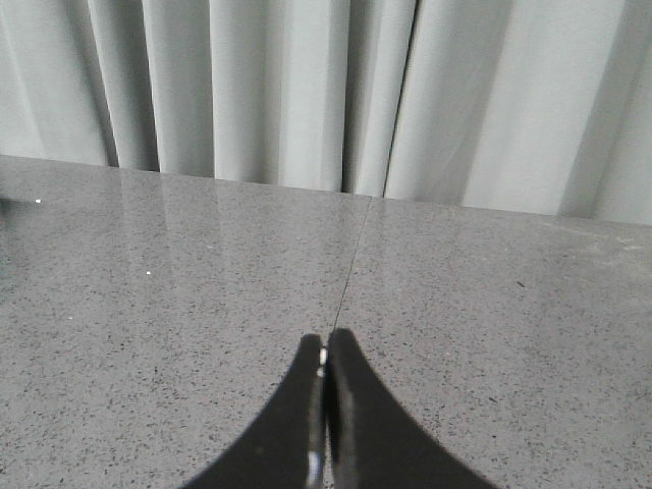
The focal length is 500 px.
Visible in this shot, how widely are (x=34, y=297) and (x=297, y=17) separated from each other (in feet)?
1.396

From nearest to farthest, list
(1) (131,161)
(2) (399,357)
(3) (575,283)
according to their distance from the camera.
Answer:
(2) (399,357) → (3) (575,283) → (1) (131,161)

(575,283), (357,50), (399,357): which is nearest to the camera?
(399,357)

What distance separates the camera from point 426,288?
19.16 inches

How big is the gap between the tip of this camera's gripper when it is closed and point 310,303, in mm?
342

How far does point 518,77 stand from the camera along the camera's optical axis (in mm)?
627

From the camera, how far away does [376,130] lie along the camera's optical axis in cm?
65.3

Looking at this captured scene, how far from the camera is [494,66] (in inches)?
25.05

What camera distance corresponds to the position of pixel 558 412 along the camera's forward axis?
0.353 meters

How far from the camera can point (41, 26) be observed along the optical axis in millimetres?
673

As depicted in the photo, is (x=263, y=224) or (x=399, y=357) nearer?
(x=399, y=357)

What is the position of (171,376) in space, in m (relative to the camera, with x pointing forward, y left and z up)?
(0.367, 0.110, -0.104)

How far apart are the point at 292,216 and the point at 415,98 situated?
0.212 m

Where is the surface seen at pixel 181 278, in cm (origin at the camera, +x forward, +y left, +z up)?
(48.4, 13.6, -4.4)

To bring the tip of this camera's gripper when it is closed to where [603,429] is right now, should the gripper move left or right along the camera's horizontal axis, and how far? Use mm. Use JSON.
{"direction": "right", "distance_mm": 186}

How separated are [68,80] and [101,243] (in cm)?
30.5

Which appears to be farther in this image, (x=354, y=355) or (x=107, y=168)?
(x=107, y=168)

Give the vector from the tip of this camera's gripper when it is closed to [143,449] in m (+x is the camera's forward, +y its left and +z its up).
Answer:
(0.193, 0.113, -0.101)

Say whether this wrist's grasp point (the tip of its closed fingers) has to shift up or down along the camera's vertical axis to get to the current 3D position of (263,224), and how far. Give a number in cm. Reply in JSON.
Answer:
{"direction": "up", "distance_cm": 4.2}

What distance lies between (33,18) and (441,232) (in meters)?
0.601

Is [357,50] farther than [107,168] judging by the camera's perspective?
No

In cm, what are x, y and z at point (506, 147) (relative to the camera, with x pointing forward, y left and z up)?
(66.7, -24.3, 11.3)

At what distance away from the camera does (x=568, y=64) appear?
0.592 metres

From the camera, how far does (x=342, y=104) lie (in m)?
0.651

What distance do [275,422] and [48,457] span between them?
0.965 ft

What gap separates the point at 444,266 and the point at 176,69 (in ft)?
1.474

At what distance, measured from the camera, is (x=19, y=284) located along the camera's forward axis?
0.463 meters
